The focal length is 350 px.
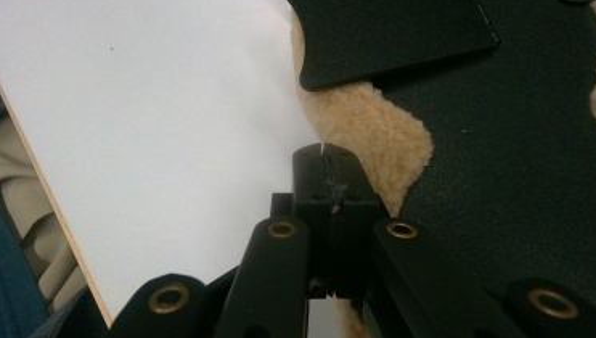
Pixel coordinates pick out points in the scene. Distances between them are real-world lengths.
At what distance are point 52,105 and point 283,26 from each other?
0.117 metres

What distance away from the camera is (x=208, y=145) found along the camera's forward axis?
147mm

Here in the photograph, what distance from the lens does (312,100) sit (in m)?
0.117

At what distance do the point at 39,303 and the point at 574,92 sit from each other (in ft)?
0.857

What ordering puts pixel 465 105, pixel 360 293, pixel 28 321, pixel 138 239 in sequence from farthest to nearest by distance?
pixel 28 321
pixel 138 239
pixel 465 105
pixel 360 293

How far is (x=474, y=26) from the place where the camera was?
111 mm

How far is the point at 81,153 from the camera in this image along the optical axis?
0.490 ft

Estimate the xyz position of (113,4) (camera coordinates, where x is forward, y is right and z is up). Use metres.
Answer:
(0.184, -0.101, 0.090)

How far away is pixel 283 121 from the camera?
0.487ft

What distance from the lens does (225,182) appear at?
0.140m

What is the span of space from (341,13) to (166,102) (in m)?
0.087

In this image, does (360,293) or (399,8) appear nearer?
(360,293)

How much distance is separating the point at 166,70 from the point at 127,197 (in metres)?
0.063

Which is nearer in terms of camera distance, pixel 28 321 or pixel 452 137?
pixel 452 137

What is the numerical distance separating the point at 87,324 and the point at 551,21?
23.4cm

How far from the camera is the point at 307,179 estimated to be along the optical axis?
88mm

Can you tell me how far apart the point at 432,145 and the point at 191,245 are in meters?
0.091

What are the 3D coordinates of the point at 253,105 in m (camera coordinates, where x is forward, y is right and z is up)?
(0.153, -0.020, 0.028)

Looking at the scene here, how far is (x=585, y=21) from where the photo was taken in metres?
0.127

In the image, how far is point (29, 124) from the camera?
0.516 feet

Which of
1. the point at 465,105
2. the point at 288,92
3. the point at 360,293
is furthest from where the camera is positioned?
the point at 288,92

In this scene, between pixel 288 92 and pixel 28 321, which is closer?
pixel 288 92

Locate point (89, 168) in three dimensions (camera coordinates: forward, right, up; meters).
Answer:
(0.146, -0.090, 0.000)
